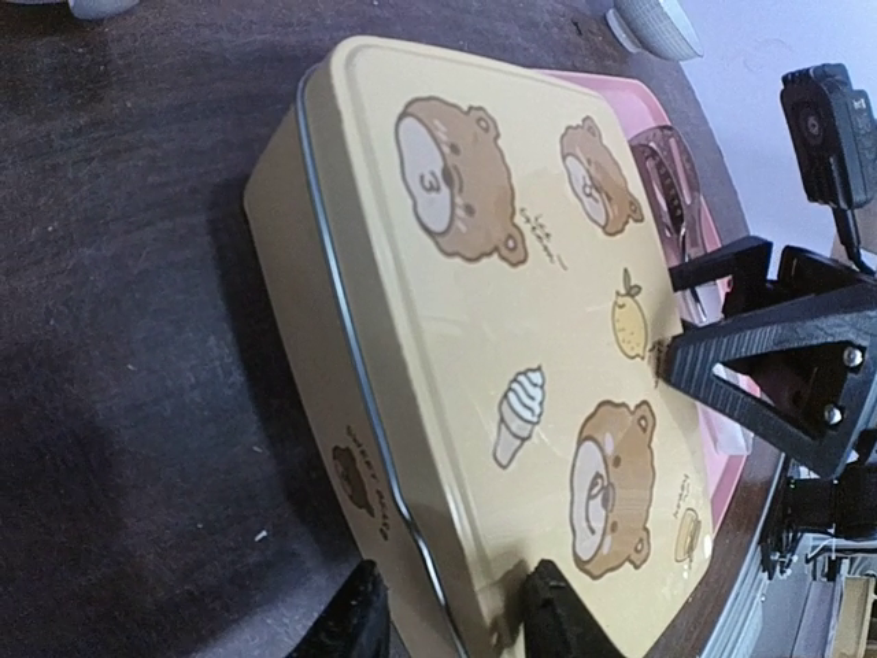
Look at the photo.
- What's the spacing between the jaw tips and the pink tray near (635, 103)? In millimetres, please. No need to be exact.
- 353mm
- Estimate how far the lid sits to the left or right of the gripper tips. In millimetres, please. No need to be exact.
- 9mm to the right
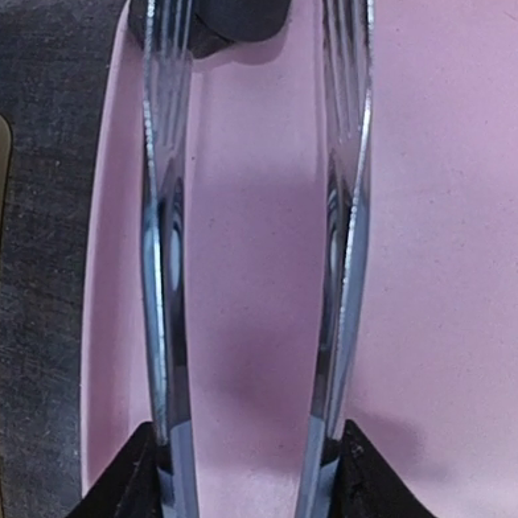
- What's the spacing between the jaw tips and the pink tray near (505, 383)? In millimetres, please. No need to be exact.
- 73mm
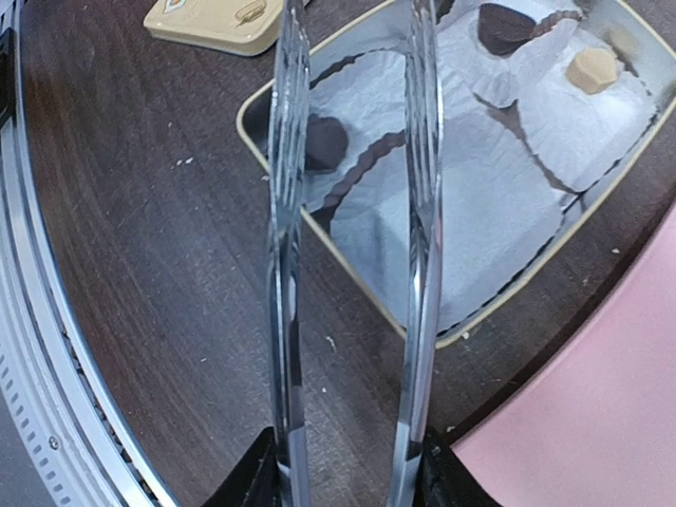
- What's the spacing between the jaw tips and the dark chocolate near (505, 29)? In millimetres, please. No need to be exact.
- 193mm
